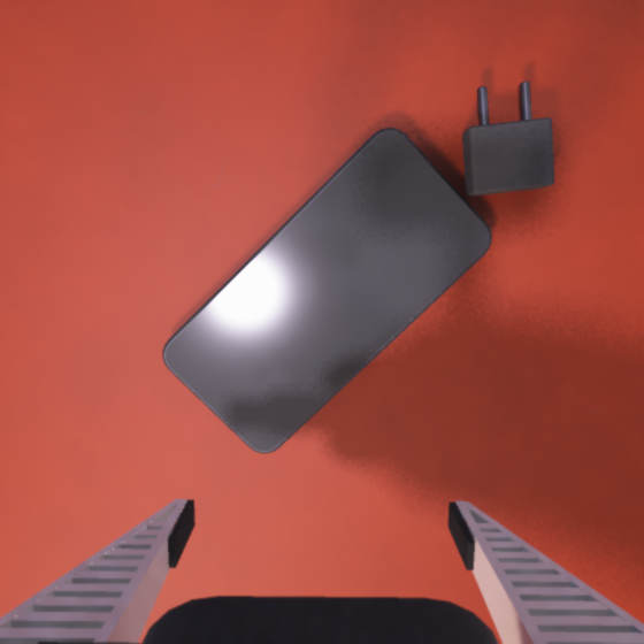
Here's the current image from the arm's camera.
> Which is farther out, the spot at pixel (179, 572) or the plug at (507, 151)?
The spot at pixel (179, 572)
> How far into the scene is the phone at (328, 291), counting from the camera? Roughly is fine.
23 cm
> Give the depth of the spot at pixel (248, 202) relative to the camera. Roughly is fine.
24 cm
